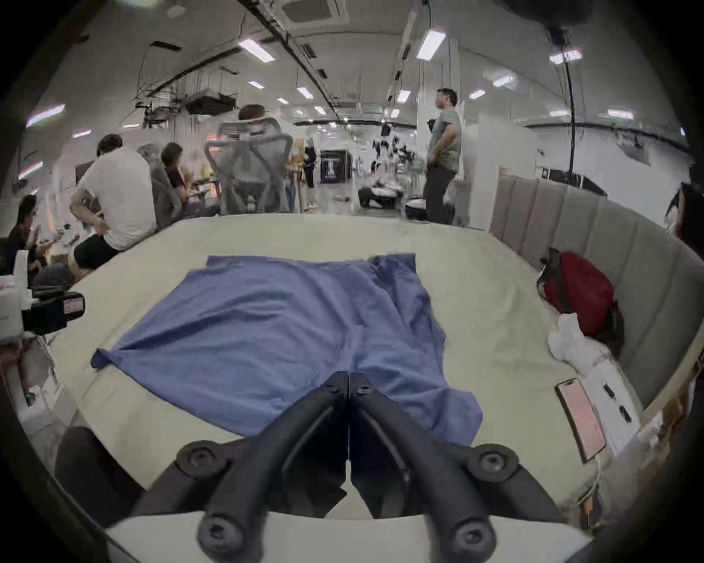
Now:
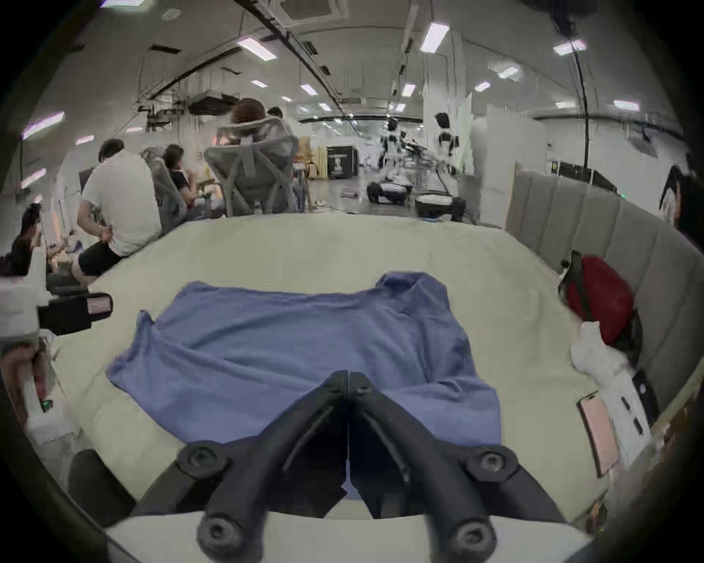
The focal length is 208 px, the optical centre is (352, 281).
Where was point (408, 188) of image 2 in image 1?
[399, 193]
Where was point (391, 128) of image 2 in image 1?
[384, 133]
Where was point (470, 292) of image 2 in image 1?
[449, 285]
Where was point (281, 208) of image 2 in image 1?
[273, 207]
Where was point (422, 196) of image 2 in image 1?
[412, 201]
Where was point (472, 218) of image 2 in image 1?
[461, 223]
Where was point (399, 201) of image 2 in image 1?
[389, 205]
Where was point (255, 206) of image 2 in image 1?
[249, 204]
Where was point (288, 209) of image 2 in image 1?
[281, 209]
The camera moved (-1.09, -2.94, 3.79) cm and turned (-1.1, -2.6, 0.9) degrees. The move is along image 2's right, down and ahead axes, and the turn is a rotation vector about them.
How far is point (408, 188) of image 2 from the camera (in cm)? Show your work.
In image 1: (399, 193)
Lens distortion: too large to triangulate
Depth ≈ 340.6 cm
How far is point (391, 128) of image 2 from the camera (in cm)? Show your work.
In image 1: (384, 133)
Lens distortion: too large to triangulate
Depth ≈ 287.6 cm
